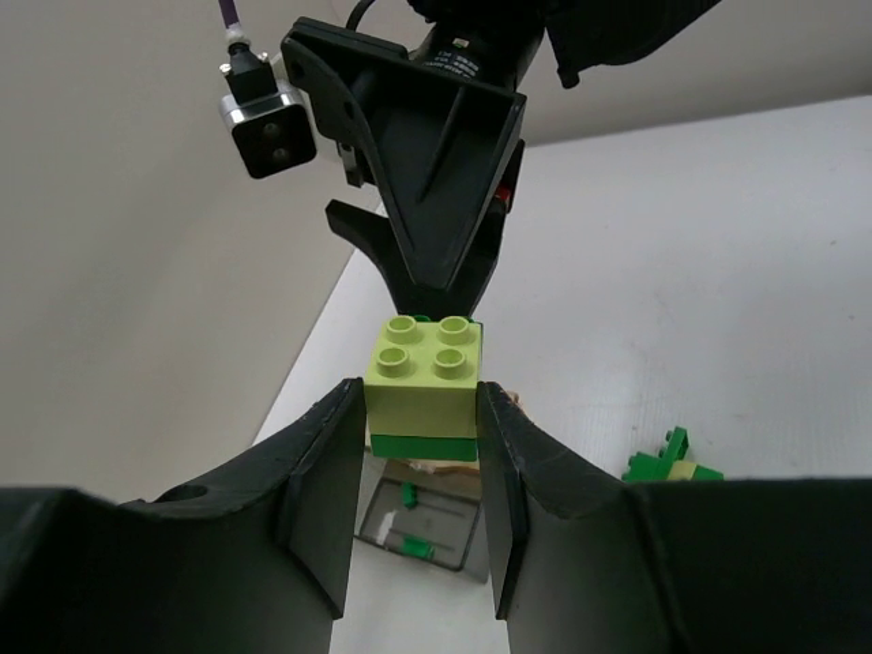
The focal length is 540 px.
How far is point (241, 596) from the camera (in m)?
0.060
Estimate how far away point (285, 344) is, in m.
0.730
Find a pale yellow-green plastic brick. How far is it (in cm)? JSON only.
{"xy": [423, 374], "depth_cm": 14.5}
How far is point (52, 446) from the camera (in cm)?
48.9
